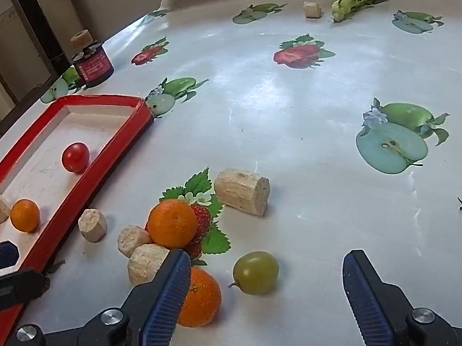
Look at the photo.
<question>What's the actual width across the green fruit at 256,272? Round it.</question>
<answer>Best guess: 3 centimeters.</answer>
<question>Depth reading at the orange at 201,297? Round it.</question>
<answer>Around 16 centimeters.</answer>
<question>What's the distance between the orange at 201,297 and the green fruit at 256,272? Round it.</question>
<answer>Just about 3 centimeters.</answer>
